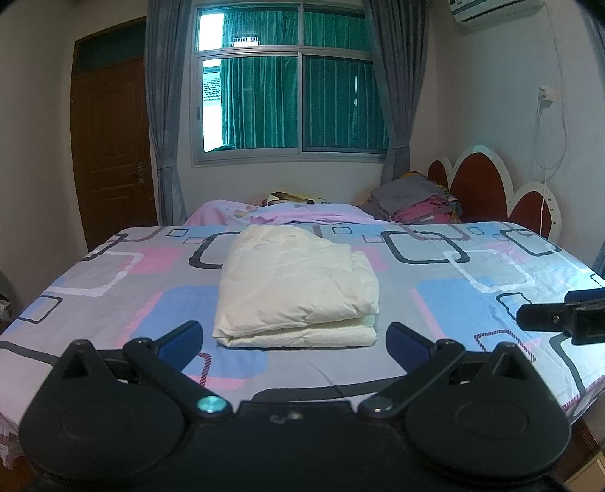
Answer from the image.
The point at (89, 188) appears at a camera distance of 77 in.
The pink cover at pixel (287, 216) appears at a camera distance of 45 in.
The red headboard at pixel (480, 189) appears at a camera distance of 61 in.
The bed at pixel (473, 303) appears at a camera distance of 21 in.
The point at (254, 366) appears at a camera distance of 16 in.
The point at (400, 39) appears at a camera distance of 67 in.
